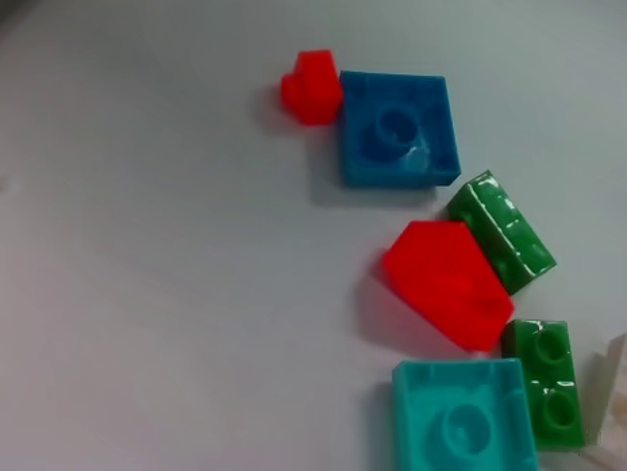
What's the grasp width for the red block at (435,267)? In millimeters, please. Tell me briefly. A gripper closing on the red block at (435,267) needs an opening of about 23 millimeters.
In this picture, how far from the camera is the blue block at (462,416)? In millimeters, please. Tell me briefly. The estimated depth of the blue block at (462,416) from the camera is 198 millimeters.
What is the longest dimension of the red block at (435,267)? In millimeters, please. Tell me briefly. The estimate for the length of the red block at (435,267) is 36 millimeters.
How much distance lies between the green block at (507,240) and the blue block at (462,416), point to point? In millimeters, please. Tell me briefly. Straight-line distance, the green block at (507,240) to the blue block at (462,416): 47 millimeters.
